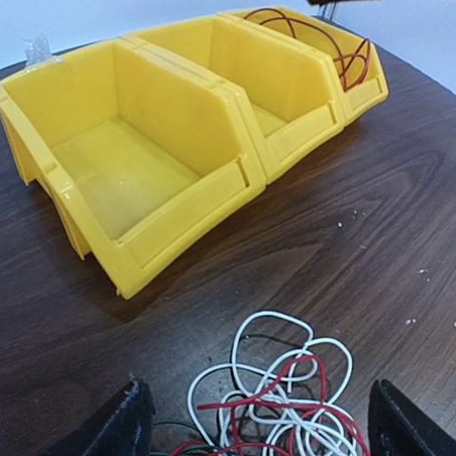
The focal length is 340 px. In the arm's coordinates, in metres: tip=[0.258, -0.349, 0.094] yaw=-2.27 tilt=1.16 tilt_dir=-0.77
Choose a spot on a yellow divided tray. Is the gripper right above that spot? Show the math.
Yellow divided tray: pixel (157, 128)
Spot straight below the gripper: (233, 430)
Gap right in the picture ~ -0.073 m
Gap up in the picture ~ 0.202 m
Picture right, in the arm's axes = (cos(yaw), sin(yaw)) = (cos(-2.27), sin(-2.27)) = (-0.644, -0.765)
Picture up, in the arm's axes = (-sin(yaw), cos(yaw)) = (0.765, -0.644)
Move = gap right * picture right + gap up * picture up = -0.073 * (-0.644, -0.765) + 0.202 * (0.765, -0.644) = (0.202, -0.074) m
Goal = tip + move = (0.258, -0.349) + (0.202, -0.074) = (0.460, -0.423) m
Distance to move = sqrt(0.202**2 + (-0.074)**2) = 0.215 m
Lined up (within 0.02 m)? 0.215 >= 0.02, so no
